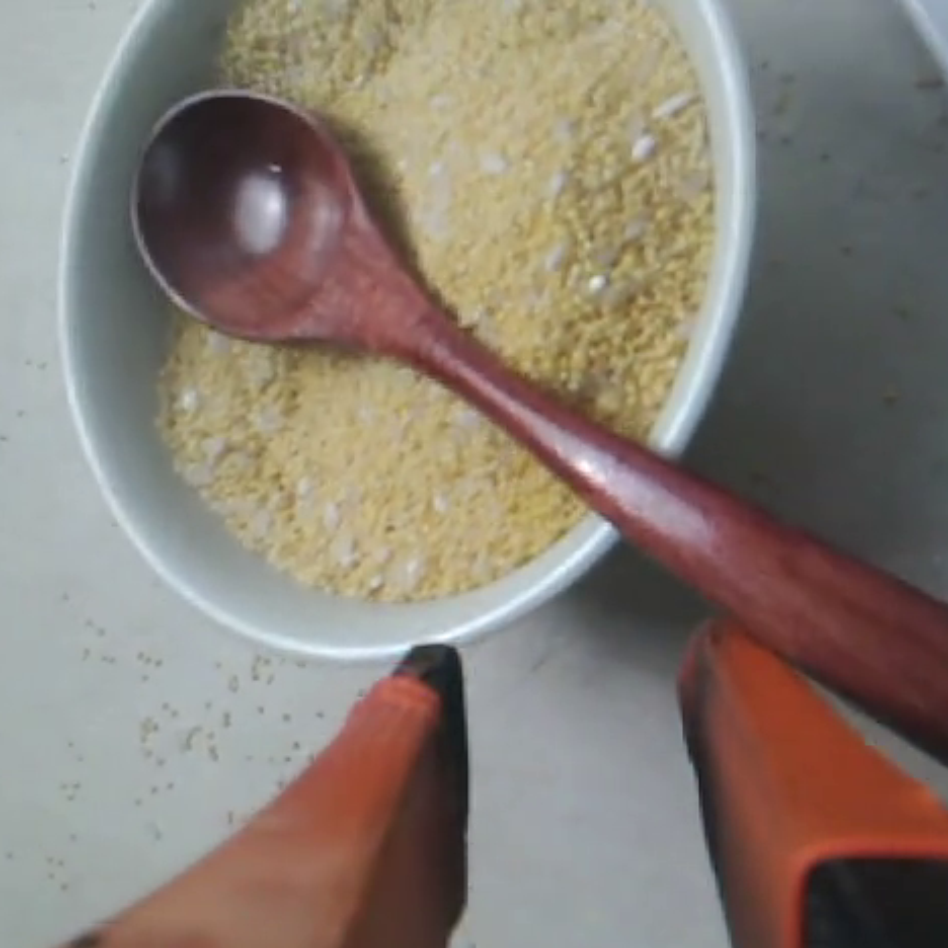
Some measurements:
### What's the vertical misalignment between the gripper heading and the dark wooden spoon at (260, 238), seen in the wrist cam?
It's 0.047 m up.

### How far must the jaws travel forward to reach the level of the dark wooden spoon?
I'd say 0.071 m.

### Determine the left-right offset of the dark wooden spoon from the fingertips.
Just about 0.053 m to the left.

